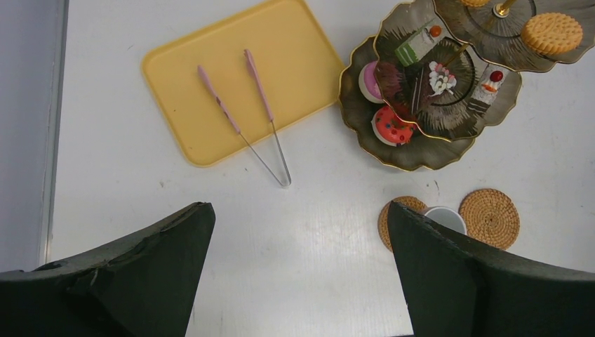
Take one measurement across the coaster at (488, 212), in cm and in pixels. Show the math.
Real size ≈ 11.0 cm
Edges: (461, 204), (519, 228)
Apparent size = sqrt((519 - 461)^2 + (228 - 204)^2) = 63 px
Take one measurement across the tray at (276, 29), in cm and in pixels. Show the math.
Real size ≈ 30.9 cm
Edges: (165, 116), (325, 35)
Apparent size = sqrt((325 - 165)^2 + (116 - 35)^2) = 179 px
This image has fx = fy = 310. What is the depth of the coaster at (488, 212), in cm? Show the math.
Distance from the camera = focal length * real size / apparent size = 310 * 11.0 / 63 = 54.1 cm
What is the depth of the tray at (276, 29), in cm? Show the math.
Distance from the camera = focal length * real size / apparent size = 310 * 30.9 / 179 = 53.5 cm
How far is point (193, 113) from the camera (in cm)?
49.7
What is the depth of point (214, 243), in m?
0.468
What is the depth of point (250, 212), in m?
0.481
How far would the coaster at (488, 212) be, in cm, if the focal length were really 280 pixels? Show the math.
Distance from the camera = focal length * real size / apparent size = 280 * 11.0 / 63 = 48.9 cm
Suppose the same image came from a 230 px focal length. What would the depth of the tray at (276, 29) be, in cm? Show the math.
Distance from the camera = focal length * real size / apparent size = 230 * 30.9 / 179 = 39.7 cm
